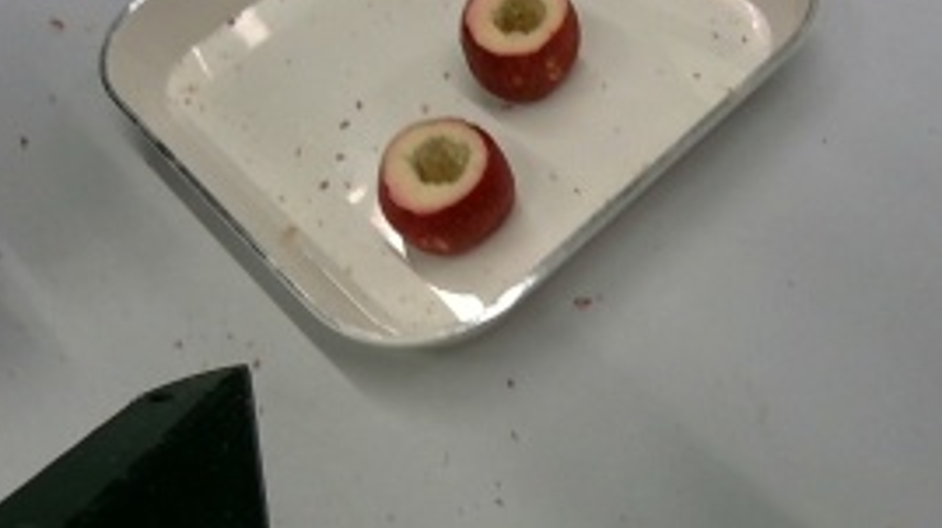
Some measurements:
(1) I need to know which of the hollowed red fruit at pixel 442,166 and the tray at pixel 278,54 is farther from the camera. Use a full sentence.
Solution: Between the hollowed red fruit at pixel 442,166 and the tray at pixel 278,54, the more distant from the lens is the tray.
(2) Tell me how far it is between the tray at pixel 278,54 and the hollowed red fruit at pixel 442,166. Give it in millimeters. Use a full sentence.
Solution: In the real scene, the tray at pixel 278,54 and the hollowed red fruit at pixel 442,166 are separated by 82 millimeters, point to point.
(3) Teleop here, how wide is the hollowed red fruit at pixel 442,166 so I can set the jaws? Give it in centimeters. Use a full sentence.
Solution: The breadth of the hollowed red fruit at pixel 442,166 is about 2.9 centimeters.
